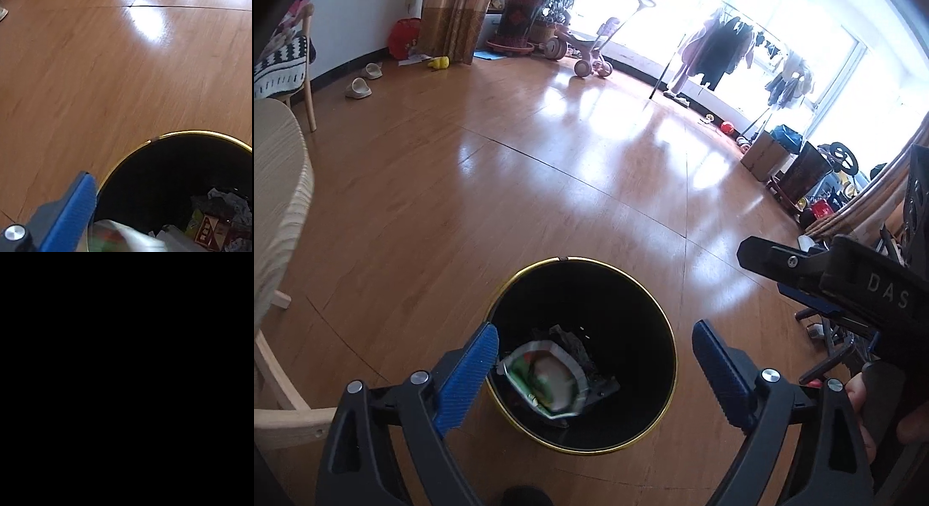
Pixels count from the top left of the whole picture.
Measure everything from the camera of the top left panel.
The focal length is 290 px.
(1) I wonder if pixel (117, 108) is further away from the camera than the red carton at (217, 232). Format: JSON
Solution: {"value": true}
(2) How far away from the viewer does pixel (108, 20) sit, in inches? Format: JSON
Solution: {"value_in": 38.6}
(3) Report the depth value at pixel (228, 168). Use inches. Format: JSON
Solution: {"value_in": 15.2}
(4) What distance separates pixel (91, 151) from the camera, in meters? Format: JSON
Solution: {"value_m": 0.738}
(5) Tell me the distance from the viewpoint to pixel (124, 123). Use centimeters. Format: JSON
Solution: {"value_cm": 73.2}
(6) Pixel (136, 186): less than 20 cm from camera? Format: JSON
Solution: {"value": false}
